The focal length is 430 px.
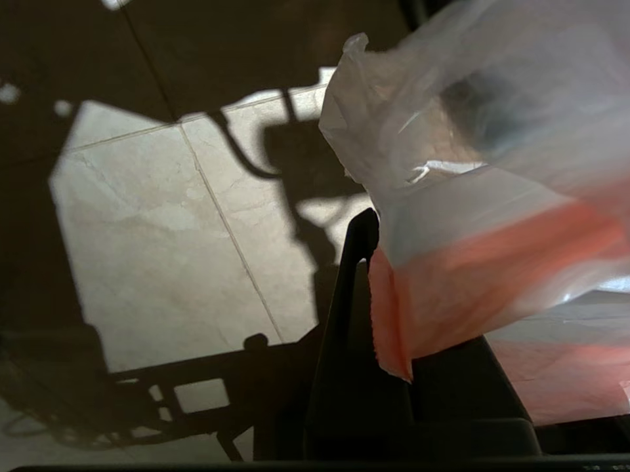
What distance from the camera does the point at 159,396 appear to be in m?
0.597

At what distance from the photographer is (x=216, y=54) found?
1.103 feet

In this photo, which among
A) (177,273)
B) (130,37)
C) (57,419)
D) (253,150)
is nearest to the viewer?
(130,37)

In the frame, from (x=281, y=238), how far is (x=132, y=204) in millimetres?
145

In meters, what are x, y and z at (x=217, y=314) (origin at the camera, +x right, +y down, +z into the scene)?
(-0.114, 0.093, 0.512)

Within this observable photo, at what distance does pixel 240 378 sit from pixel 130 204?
297mm

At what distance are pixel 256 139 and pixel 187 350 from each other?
11.87 inches

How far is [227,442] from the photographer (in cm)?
69.1

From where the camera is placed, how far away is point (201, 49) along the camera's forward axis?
33.3 centimetres

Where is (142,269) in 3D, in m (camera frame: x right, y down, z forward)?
(-0.180, 0.036, 0.460)

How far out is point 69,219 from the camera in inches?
16.29

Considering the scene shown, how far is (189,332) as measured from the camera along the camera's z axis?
0.527 metres

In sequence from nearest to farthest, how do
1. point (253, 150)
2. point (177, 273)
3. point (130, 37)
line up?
point (130, 37), point (253, 150), point (177, 273)

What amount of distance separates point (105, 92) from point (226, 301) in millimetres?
252

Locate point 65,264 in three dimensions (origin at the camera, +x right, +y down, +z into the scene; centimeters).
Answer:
(-25.0, 2.9, 44.6)

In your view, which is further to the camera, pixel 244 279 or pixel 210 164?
pixel 244 279

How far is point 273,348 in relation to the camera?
56.0cm

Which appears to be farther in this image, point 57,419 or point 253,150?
point 57,419

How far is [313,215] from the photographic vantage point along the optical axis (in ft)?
1.437

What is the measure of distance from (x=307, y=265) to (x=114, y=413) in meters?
0.371

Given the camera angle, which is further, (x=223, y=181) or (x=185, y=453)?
(x=185, y=453)

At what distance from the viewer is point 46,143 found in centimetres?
36.8

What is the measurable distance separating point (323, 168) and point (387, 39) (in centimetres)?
12.6
